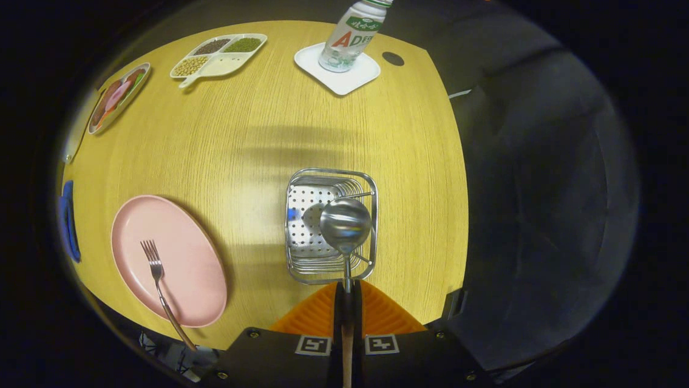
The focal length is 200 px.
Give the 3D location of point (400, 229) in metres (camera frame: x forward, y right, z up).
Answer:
(0.278, 0.082, -0.058)

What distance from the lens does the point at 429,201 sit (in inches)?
11.87

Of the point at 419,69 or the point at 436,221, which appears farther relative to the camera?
the point at 419,69

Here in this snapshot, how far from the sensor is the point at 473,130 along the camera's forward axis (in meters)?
0.55

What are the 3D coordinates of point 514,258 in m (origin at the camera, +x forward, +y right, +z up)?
(0.410, 0.520, -0.215)

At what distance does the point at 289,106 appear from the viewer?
9.84 inches

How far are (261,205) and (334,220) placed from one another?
126mm

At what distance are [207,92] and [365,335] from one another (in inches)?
14.29

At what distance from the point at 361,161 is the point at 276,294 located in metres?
0.23

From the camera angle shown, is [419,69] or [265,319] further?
[419,69]

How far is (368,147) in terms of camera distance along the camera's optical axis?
279 mm

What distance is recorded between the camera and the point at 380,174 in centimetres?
28.0

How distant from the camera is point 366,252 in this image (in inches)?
10.02

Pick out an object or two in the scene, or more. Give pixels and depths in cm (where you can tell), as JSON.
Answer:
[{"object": "table", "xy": [274, 138], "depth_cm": 23.8}, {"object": "white coaster", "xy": [346, 80], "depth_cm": 28.0}, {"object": "pink plate", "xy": [195, 271], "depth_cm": 17.4}, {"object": "spoon", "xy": [345, 226], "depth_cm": 13.7}, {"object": "bottle", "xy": [356, 31]}, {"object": "wire cutlery holder", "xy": [298, 223]}]

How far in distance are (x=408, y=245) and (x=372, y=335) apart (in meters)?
0.23

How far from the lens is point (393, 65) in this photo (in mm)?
328

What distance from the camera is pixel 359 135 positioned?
0.910 ft
